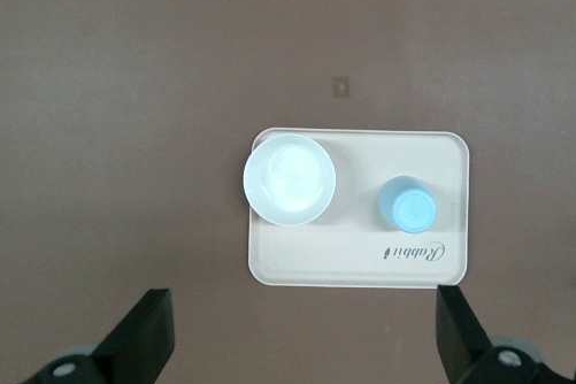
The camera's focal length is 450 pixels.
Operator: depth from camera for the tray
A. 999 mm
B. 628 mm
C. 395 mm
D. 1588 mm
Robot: B.
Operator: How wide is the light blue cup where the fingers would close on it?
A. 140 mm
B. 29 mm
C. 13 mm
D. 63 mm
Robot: D.
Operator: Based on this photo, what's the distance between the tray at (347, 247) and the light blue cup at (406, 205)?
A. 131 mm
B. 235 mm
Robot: A.
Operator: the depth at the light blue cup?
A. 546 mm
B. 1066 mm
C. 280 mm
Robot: A.
